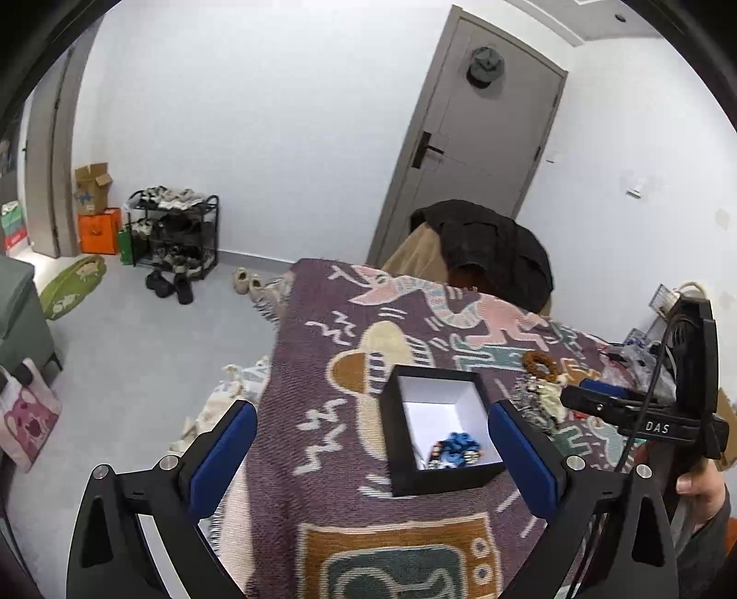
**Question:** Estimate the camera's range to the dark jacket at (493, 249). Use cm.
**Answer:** approximately 72.0 cm

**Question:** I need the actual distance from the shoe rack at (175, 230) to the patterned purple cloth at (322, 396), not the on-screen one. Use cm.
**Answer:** approximately 168.3 cm

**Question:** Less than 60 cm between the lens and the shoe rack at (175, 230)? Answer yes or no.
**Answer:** no

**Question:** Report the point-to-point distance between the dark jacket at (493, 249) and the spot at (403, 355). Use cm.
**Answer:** approximately 51.3 cm

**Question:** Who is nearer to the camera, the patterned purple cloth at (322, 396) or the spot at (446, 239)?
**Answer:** the patterned purple cloth at (322, 396)

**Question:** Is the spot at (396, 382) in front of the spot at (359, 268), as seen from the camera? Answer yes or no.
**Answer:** yes

